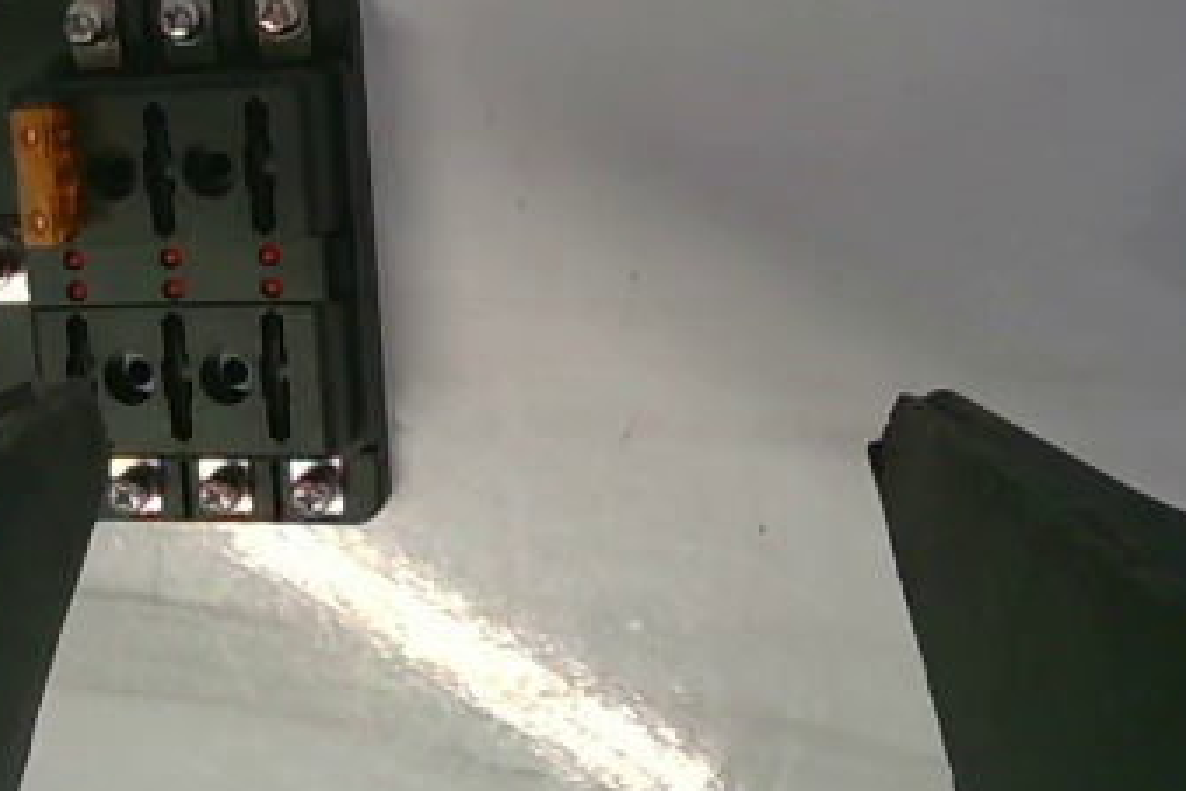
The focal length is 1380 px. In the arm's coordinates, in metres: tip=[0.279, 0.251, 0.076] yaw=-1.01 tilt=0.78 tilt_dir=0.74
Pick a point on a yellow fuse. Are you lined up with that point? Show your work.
Yellow fuse: pixel (43, 152)
Going straight down, the gripper lands at: (557, 322)
Offset right in the image ~ -0.068 m
Offset up in the image ~ 0.027 m
Image right, in the arm's axes = (cos(yaw), sin(yaw)) = (cos(-1.01), sin(-1.01)) = (0.532, -0.847)
Image up, in the arm's axes = (-sin(yaw), cos(yaw)) = (0.847, 0.532)
Move = offset right * image right + offset up * image up = -0.068 * (0.532, -0.847) + 0.027 * (0.847, 0.532) = (-0.013, 0.072) m
Target = tip + move = (0.279, 0.251) + (-0.013, 0.072) = (0.266, 0.323) m
Distance to move = sqrt((-0.013)**2 + 0.072**2) = 0.073 m
Lined up (within 0.02 m)? 0.073 >= 0.02, so no
